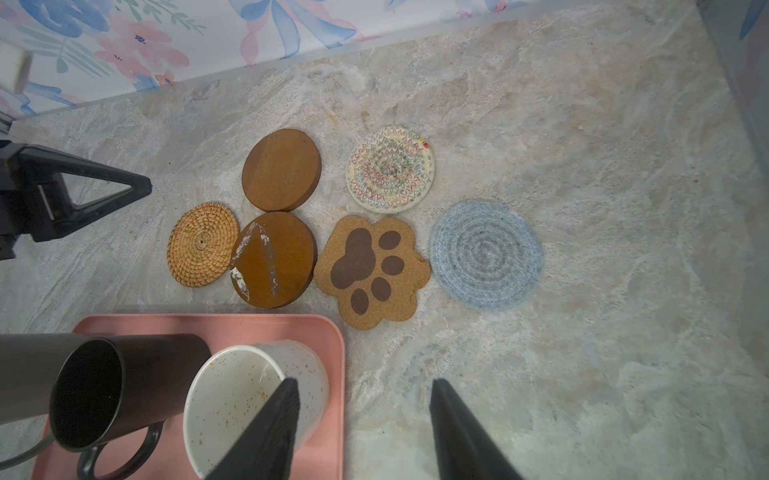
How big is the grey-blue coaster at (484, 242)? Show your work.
Physical size ≈ 10.2 cm
Edge pixels: (453, 297), (516, 214)
Size in the image = sqrt((516 - 453)^2 + (297 - 214)^2) = 104 px
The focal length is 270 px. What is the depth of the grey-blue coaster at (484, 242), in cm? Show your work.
Distance = focal length * physical size / size in the image = 270 * 10.2 / 104 = 26.5 cm
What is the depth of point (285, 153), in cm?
35.3
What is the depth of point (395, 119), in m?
0.341
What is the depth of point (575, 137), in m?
0.283
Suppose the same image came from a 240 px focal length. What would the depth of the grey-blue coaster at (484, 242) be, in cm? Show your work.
Distance = focal length * physical size / size in the image = 240 * 10.2 / 104 = 23.5 cm
